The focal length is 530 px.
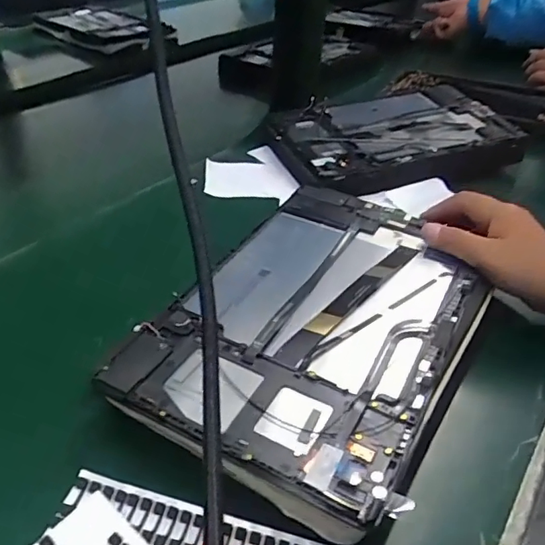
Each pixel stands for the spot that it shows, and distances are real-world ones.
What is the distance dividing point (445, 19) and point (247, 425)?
3.305 feet

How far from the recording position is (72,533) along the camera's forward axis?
24.0cm

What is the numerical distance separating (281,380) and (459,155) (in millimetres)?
364

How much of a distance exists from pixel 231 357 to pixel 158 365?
0.038m

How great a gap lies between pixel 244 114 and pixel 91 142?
0.248m

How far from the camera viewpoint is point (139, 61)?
0.948 m

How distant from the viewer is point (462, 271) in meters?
0.347

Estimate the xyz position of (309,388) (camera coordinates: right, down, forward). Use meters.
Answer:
(0.018, 0.058, 0.266)

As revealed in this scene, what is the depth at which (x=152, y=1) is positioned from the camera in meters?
0.224

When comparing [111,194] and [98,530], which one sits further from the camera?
[111,194]

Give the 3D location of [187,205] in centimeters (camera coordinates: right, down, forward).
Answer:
(-3.3, -2.6, 20.6)

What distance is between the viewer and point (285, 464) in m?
0.232

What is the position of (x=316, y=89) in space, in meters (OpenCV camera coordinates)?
(0.070, -0.291, 0.851)

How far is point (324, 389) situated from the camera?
0.870 ft

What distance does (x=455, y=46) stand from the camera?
983 millimetres

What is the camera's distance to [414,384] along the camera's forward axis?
270 millimetres

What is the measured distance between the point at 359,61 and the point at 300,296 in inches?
26.54

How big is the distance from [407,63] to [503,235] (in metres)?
0.736

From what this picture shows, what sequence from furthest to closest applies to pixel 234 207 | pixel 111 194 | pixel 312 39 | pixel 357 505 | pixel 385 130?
pixel 312 39, pixel 111 194, pixel 385 130, pixel 234 207, pixel 357 505

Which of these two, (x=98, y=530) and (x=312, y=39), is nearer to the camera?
(x=98, y=530)

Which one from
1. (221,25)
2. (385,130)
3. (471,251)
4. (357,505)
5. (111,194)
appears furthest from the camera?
(221,25)

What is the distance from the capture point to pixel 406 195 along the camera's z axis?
1.713ft

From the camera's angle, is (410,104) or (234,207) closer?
(234,207)
